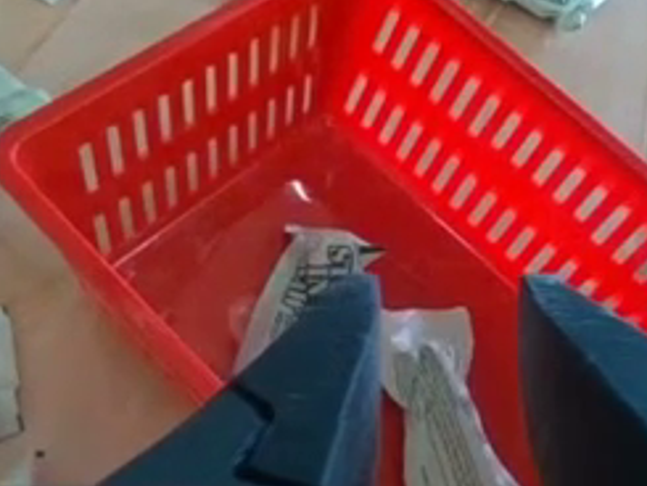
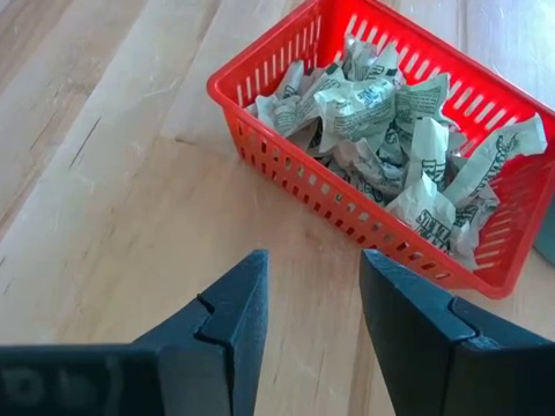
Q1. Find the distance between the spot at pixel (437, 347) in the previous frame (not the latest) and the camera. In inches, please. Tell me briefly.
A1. About 8.6 inches from the camera.

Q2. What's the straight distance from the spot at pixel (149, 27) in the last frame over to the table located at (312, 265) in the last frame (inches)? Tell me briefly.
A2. Close to 7.3 inches.

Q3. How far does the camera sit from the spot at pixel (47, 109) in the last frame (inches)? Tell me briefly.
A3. Roughly 8.2 inches.

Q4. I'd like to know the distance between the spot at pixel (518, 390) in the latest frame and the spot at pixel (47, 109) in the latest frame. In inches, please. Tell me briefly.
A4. About 9.4 inches.

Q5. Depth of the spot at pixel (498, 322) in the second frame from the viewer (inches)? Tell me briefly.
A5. Estimated at 2.6 inches.

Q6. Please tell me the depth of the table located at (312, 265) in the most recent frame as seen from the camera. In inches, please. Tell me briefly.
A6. It's 7.6 inches away.

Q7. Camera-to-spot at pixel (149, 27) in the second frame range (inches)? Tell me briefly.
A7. About 9.6 inches from the camera.

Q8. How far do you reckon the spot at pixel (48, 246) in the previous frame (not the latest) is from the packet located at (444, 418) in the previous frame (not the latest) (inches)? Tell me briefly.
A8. About 4.2 inches.

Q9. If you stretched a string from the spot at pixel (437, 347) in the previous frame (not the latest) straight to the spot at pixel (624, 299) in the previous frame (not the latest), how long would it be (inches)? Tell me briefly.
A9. Approximately 2.0 inches.

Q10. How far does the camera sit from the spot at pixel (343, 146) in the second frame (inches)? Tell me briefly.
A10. Estimated at 7.0 inches.

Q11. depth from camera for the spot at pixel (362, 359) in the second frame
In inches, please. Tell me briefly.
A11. About 6.9 inches.

